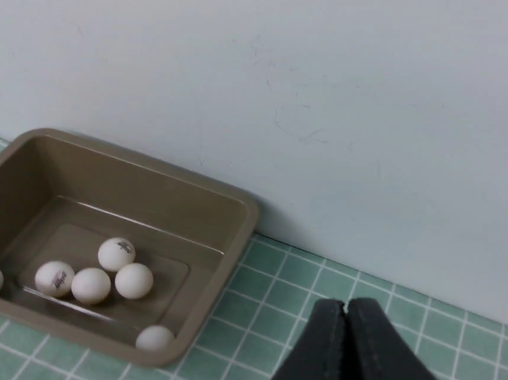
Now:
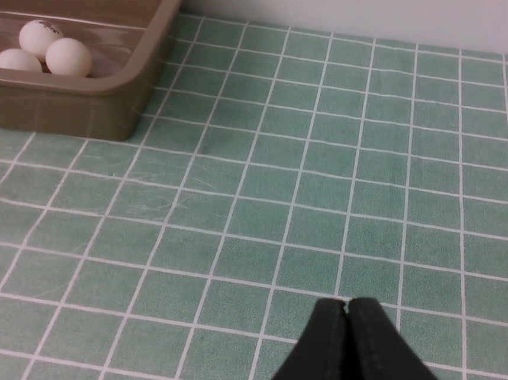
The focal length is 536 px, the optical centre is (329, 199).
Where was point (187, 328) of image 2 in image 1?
out of view
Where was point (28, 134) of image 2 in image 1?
[85, 348]
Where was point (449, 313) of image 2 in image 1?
out of view
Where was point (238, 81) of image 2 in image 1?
[268, 314]
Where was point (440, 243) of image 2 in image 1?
out of view
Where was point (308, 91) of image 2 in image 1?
hidden
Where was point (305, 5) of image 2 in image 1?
[339, 250]
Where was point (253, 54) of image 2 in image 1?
[287, 285]
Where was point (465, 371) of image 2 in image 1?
out of view
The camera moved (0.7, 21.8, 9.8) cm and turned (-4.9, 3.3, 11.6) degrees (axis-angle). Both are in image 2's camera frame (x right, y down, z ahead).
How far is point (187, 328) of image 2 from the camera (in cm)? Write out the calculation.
Match in image 1: out of view, so can't triangulate
Estimated depth ~ 37.9 cm
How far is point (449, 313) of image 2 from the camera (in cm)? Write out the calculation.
Match in image 1: out of view, so can't triangulate
Estimated depth ~ 40.1 cm
